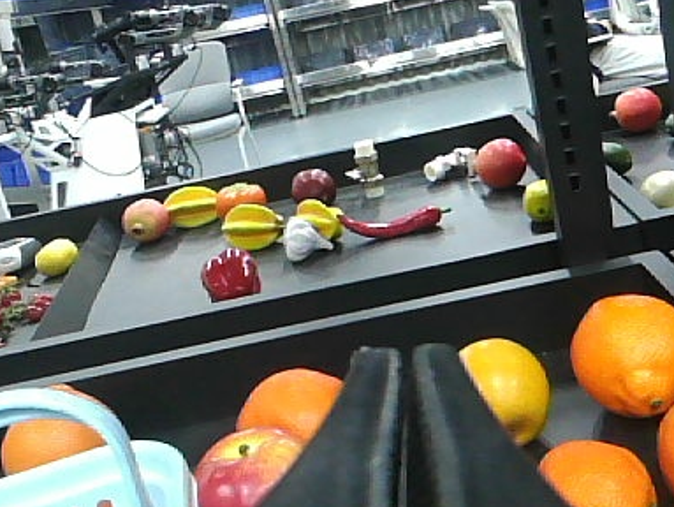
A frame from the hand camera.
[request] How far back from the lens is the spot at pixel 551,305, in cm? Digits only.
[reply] 80.3
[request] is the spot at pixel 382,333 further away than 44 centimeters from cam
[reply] yes
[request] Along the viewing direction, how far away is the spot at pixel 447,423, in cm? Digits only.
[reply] 9.5
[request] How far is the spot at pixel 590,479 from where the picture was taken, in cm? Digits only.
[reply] 51.3
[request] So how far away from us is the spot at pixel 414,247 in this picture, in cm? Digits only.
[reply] 118.6
